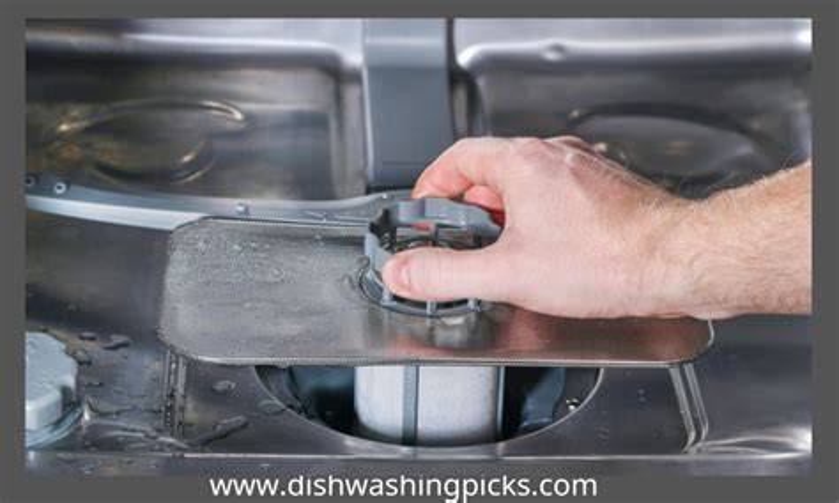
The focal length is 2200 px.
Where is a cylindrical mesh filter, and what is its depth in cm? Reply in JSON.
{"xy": [429, 404], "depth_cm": 116.7}
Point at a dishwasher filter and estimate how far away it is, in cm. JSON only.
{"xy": [354, 319], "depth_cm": 113.5}
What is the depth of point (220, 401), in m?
1.189
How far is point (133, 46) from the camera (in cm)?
149.9
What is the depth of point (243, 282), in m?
1.167
